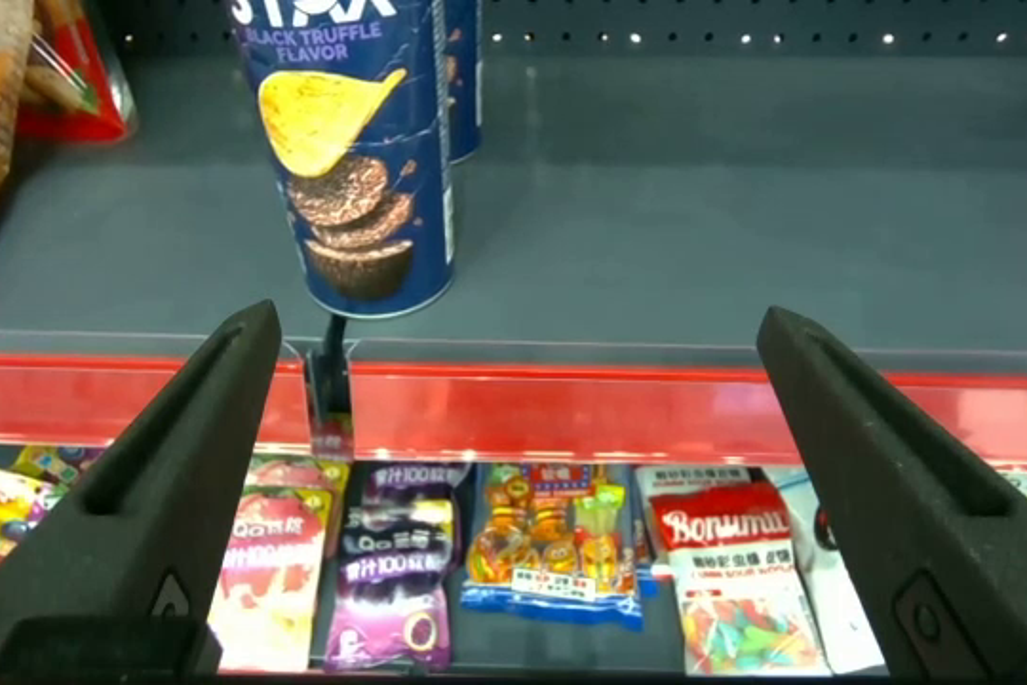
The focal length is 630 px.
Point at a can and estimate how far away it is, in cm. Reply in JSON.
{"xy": [339, 56], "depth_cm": 18.7}
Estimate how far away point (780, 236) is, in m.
0.30
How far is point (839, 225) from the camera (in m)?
0.30
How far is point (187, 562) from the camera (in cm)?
8.4
